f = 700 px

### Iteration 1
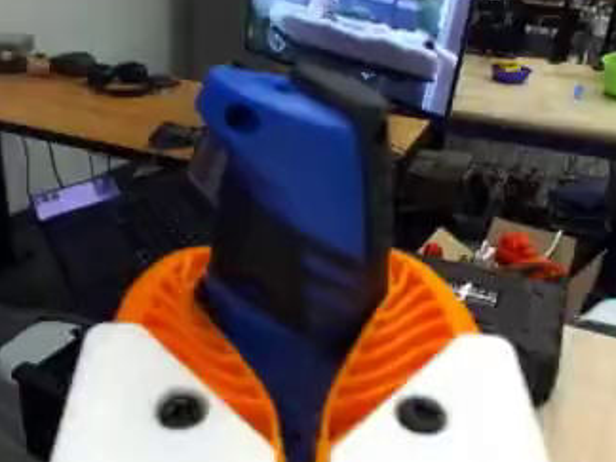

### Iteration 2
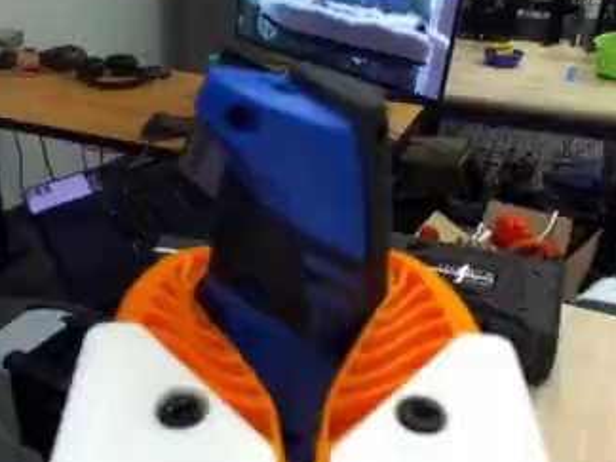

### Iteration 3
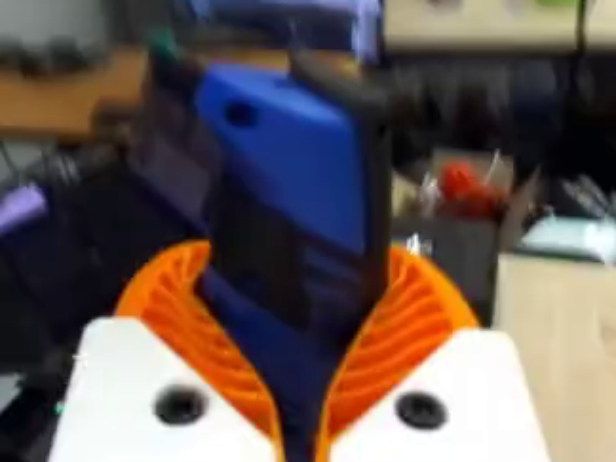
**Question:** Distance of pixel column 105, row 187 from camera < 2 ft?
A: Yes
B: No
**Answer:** B

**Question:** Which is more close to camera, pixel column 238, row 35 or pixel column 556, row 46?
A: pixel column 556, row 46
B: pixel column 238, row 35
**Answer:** B

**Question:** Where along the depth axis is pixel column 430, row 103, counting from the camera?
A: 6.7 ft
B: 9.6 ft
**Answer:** B

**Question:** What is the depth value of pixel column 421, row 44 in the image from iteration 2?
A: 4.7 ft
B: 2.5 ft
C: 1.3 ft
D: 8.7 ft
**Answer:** A

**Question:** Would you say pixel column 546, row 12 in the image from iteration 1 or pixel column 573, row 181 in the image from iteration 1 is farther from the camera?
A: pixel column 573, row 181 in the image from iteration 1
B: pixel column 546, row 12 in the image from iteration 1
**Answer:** B

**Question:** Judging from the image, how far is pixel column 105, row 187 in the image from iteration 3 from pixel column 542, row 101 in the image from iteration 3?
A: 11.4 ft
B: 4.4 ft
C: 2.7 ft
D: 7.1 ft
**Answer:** D

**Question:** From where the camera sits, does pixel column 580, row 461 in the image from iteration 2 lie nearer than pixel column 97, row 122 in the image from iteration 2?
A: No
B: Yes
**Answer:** B

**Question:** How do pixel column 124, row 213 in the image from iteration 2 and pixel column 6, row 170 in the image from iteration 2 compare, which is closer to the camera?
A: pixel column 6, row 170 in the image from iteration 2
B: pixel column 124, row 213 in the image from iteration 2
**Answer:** B

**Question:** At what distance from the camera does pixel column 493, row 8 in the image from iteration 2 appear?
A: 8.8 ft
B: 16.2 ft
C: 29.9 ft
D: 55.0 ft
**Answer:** A

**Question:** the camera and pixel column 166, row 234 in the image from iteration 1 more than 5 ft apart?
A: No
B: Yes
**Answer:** A

